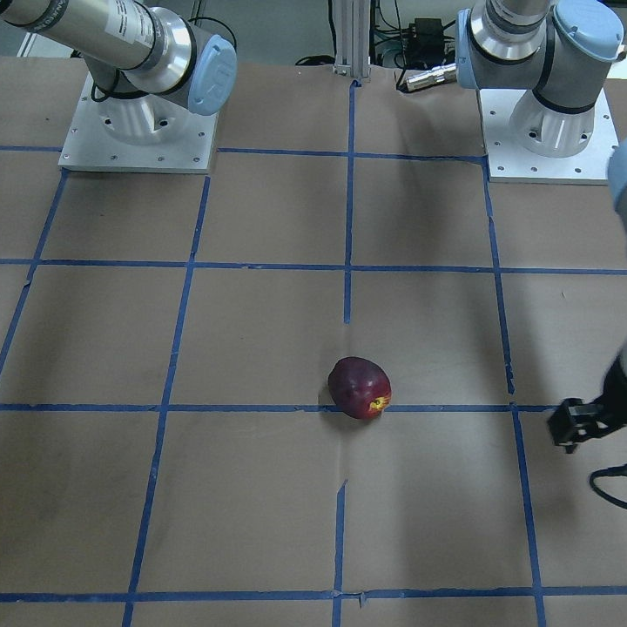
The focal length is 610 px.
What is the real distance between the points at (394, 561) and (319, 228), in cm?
52.9
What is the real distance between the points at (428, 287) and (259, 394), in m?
0.308
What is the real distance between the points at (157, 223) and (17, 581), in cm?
54.4
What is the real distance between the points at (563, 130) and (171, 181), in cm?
68.4
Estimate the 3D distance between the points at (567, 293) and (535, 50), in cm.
37.3
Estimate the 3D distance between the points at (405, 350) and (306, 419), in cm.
17.7
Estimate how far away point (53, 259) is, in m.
0.951
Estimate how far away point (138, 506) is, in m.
0.772
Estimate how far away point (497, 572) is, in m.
0.751
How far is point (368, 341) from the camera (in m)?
0.906
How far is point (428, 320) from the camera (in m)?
0.932
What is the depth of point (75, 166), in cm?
103.9
